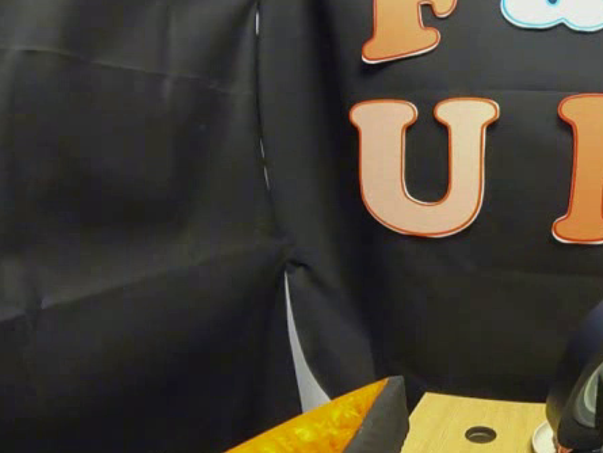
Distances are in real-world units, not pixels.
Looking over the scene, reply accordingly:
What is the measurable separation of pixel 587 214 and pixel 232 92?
2.852ft

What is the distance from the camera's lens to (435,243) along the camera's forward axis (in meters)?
0.895

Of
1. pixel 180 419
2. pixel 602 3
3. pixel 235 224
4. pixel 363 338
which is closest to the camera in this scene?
pixel 602 3

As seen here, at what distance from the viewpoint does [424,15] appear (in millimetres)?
824

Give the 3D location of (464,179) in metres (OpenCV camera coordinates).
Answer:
(0.326, -0.108, 0.824)

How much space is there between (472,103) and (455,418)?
0.730 metres

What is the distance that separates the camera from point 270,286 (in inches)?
44.06

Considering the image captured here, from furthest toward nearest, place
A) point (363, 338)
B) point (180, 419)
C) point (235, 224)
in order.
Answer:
point (363, 338), point (235, 224), point (180, 419)

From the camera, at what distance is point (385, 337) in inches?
42.66

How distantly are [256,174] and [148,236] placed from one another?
0.406 m

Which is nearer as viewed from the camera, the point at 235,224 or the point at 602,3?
the point at 602,3

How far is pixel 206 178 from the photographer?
96.0cm

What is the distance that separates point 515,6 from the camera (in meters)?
0.700

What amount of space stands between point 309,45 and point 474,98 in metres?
0.490

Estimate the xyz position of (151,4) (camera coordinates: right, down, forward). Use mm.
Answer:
(-369, -478, 759)

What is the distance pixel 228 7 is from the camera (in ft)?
3.220

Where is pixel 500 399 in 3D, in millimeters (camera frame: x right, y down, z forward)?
(426, 478, 874)

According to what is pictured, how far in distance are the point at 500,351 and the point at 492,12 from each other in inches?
33.13

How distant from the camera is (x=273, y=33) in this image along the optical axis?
107.3 cm

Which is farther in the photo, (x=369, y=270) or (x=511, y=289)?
(x=369, y=270)

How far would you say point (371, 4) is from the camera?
89.5 cm

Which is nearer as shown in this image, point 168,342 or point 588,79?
point 588,79

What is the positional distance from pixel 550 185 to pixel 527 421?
54.3cm
